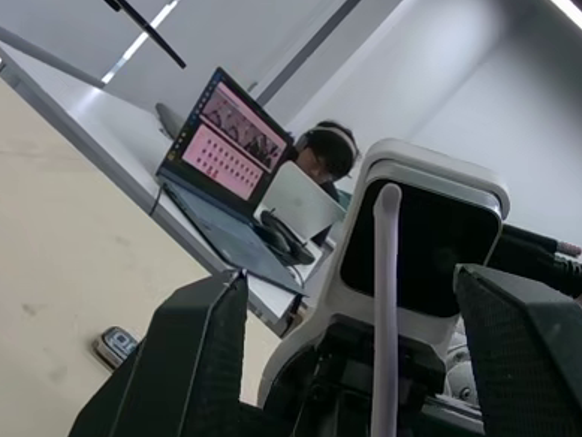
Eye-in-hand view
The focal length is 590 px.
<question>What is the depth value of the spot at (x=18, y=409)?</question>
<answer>Estimated at 27.3 cm.</answer>
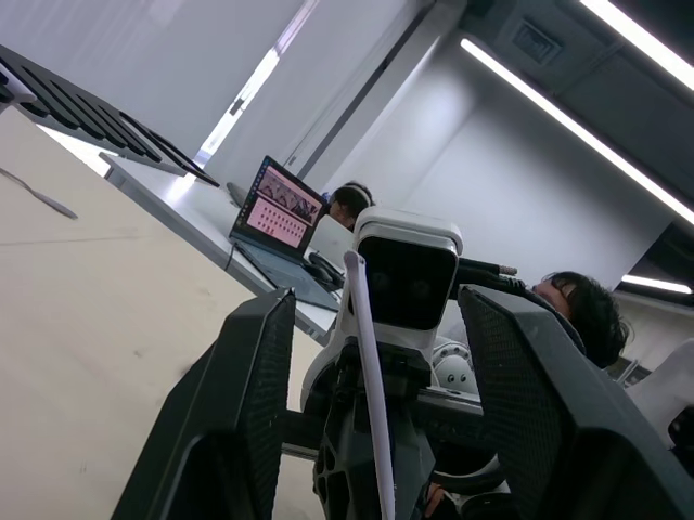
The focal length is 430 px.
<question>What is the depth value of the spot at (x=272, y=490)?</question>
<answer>Estimated at 7.0 cm.</answer>
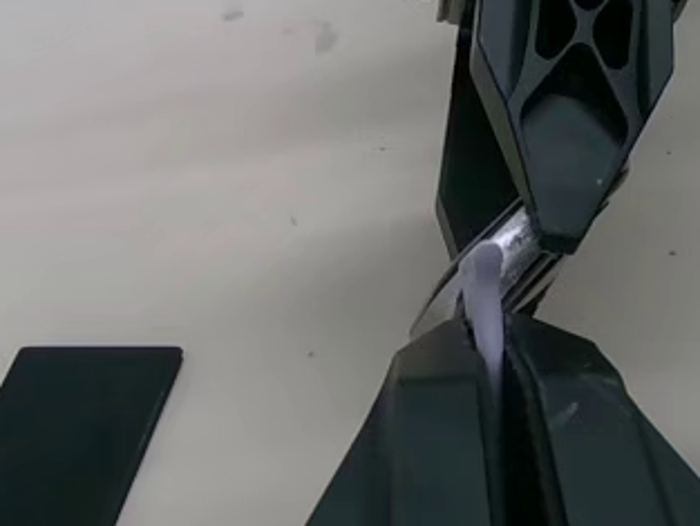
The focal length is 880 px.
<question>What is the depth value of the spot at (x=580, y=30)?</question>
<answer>Estimated at 12.5 cm.</answer>
